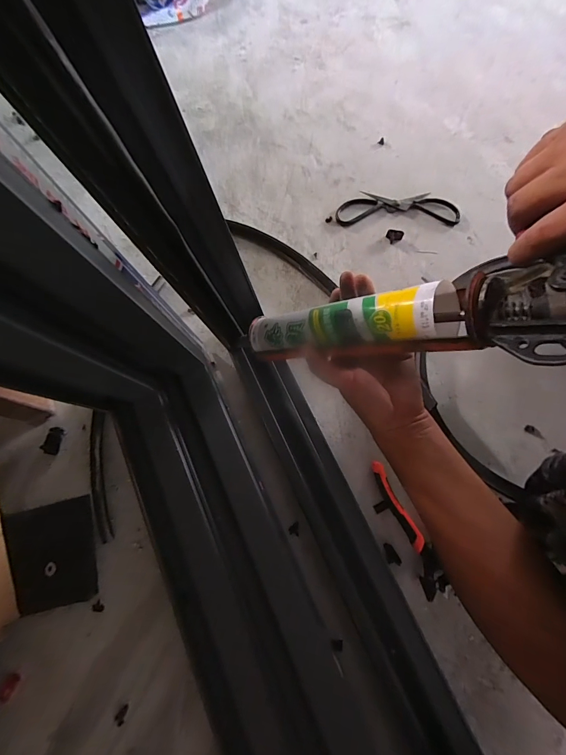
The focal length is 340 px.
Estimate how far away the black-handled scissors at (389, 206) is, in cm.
60.0
